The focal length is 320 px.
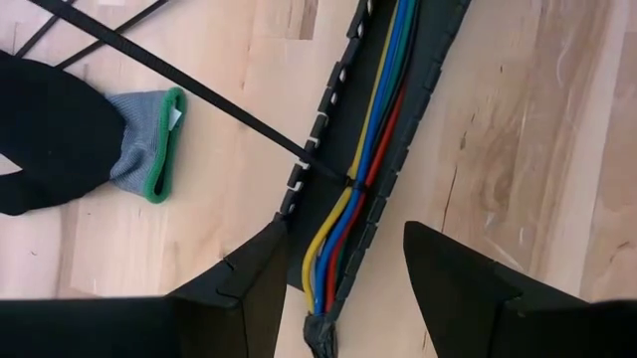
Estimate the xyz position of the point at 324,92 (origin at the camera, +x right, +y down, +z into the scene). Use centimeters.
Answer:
(0.3, -5.8, 20.8)

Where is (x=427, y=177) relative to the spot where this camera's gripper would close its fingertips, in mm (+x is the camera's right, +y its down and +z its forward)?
(55, -22, 88)

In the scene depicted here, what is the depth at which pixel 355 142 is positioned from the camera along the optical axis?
0.201 metres

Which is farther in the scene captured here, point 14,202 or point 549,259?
point 14,202

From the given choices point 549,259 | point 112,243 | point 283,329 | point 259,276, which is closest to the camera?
point 259,276

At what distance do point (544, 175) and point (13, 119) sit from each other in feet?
1.250

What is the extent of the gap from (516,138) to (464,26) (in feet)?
0.246

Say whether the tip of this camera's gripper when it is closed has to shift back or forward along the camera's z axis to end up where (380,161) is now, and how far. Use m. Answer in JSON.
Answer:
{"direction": "forward", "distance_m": 0.080}

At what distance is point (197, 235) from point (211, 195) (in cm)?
3.0

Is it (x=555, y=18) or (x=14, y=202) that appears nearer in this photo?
(x=555, y=18)

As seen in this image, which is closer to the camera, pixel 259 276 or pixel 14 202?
pixel 259 276

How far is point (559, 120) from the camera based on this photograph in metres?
0.184

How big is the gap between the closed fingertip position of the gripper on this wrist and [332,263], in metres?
0.085

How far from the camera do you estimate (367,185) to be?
190mm

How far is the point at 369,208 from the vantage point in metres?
0.193

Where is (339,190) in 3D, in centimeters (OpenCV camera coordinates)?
(1.2, 0.5, 20.0)

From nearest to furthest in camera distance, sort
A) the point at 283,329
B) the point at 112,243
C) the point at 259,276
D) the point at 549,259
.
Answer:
1. the point at 259,276
2. the point at 549,259
3. the point at 283,329
4. the point at 112,243

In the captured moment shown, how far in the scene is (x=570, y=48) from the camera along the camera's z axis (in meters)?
0.183

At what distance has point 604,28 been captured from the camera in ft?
0.592

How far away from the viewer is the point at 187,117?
23.1 centimetres

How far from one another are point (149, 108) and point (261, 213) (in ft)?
0.361

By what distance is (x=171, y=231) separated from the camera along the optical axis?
232mm

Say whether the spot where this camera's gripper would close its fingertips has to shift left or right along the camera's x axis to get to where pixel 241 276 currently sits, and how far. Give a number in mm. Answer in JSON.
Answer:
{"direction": "left", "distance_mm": 27}

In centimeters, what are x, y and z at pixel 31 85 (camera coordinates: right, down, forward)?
(-22.6, -7.6, 24.8)

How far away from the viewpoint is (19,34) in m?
0.263

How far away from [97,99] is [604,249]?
1.136ft

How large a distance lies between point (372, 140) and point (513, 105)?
0.086 m
